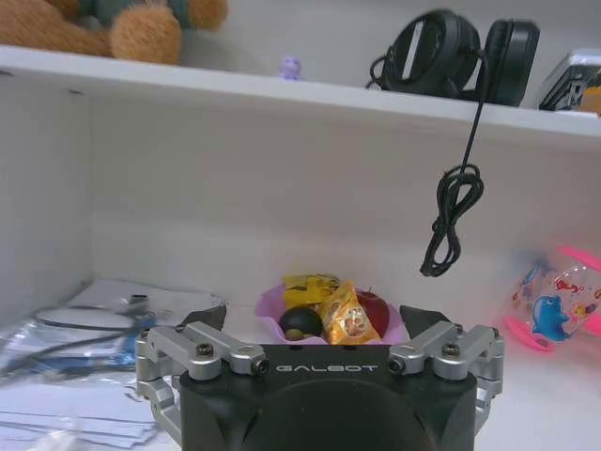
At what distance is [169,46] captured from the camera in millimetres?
382

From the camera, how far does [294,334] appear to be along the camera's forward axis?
0.49m

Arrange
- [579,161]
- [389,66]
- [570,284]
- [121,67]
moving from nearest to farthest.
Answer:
[121,67] < [389,66] < [570,284] < [579,161]

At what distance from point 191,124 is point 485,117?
0.42m

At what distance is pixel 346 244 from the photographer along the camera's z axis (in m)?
0.63

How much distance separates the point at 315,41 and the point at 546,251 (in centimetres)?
53.0

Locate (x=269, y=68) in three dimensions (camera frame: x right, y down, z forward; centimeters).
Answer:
(-4.2, -25.0, 56.8)

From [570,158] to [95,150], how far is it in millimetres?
783

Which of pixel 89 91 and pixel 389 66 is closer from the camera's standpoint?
pixel 389 66

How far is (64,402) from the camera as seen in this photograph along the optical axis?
360 mm

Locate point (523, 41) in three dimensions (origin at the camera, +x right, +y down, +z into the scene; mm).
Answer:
(231, -190, 370)

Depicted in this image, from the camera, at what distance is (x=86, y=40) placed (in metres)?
0.42

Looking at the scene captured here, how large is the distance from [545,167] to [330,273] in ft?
1.32

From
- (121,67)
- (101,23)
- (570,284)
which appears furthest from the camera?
(570,284)

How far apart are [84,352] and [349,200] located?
429mm

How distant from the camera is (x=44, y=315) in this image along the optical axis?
16.59 inches

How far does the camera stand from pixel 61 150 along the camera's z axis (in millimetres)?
514

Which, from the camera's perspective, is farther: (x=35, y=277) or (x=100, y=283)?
(x=100, y=283)

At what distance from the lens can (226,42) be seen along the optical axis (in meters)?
0.56

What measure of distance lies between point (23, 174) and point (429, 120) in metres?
0.48

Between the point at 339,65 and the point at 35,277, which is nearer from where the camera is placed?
the point at 35,277

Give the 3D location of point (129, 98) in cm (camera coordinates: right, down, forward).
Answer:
(-24.3, -19.1, 53.2)

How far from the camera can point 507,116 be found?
35.8 centimetres
